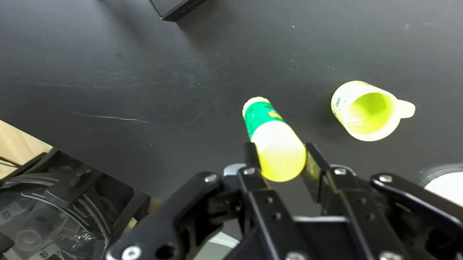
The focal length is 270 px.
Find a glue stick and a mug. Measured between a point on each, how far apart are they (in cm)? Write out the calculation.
Glue stick: at (280, 146), depth ≈ 15.6 cm
Mug: at (369, 110), depth ≈ 49.0 cm
Gap across the image ≈ 22.8 cm
Depth gap = 49.0 - 15.6 = 33.4 cm
Distance = √(gap across the image² + depth gap²) = √(22.8² + 33.4²) = 40.4 cm
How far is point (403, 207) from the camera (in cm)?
11.1
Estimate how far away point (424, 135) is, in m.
0.523
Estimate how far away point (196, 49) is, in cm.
51.5
